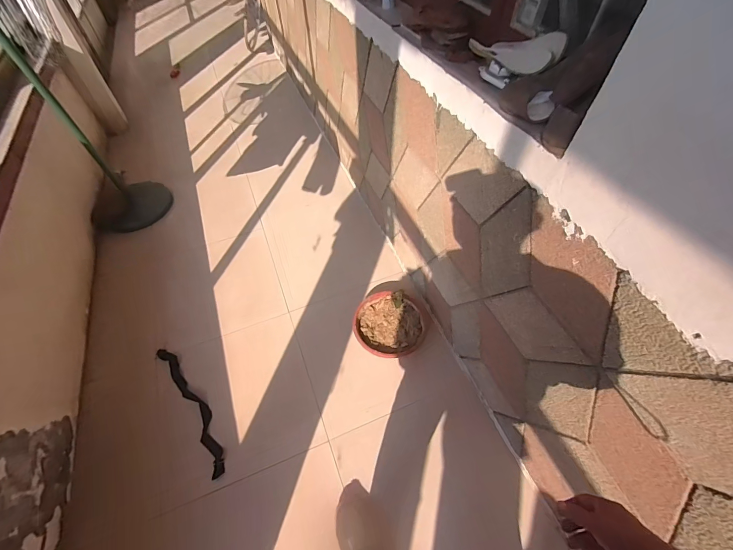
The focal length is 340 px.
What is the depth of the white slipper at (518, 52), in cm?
81.3
